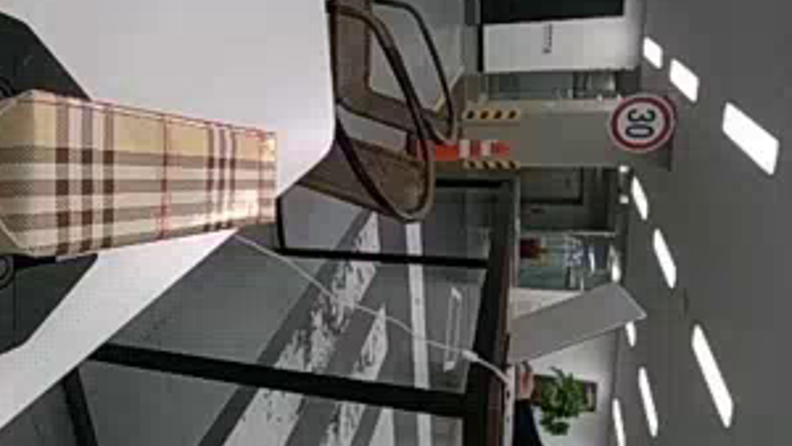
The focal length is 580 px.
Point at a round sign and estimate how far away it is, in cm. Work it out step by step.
Location: (642, 125)
Edges: (611, 124), (674, 124)
Span in the image = 674 - 611 = 63 px
Actual span ~ 45.5 cm
Depth = focal length * actual span / span in the image = 580 * 45.5 / 63 = 418.9 cm
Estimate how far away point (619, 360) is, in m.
9.424
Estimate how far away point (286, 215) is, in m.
2.442
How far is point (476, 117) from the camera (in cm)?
793.2
